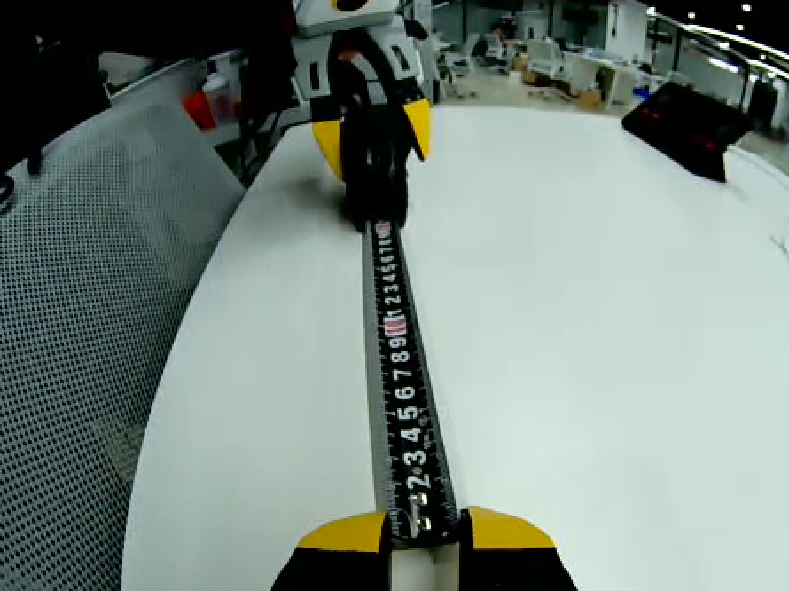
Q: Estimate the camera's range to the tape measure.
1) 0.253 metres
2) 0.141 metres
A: 2)
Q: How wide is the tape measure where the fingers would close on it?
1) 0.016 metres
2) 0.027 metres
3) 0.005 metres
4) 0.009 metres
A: 2)
